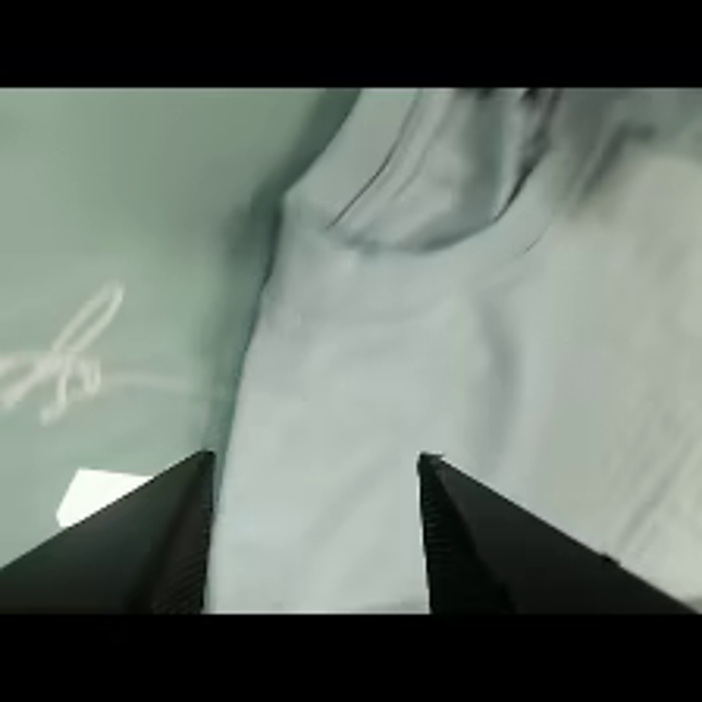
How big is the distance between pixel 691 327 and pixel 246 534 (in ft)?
0.850

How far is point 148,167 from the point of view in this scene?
8.08 inches

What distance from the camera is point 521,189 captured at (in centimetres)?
28.5

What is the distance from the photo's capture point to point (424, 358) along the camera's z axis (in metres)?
0.292

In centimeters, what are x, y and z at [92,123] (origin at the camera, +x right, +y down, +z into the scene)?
(-6.0, -6.2, 19.3)

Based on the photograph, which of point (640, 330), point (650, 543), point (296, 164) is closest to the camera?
point (296, 164)

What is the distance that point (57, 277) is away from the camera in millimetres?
204

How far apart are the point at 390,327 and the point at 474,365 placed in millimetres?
52

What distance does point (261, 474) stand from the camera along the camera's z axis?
27.0 cm

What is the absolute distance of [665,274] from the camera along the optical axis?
0.358m

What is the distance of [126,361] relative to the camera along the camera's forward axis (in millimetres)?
225

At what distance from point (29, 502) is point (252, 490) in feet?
0.252

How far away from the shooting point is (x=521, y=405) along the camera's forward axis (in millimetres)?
338

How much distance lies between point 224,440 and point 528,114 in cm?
16.0

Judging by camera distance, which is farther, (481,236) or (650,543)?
(650,543)

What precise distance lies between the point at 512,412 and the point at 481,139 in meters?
0.127

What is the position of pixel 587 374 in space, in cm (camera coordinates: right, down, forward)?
(12.3, 0.5, 35.7)

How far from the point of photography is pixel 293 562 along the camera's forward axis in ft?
0.987

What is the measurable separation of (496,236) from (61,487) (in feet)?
0.587

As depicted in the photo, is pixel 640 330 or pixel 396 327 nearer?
pixel 396 327

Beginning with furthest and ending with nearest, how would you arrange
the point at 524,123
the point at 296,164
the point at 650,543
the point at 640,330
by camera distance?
the point at 650,543 > the point at 640,330 > the point at 524,123 > the point at 296,164

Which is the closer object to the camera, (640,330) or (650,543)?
(640,330)

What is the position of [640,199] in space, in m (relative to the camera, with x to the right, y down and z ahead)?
(0.136, -0.071, 0.326)
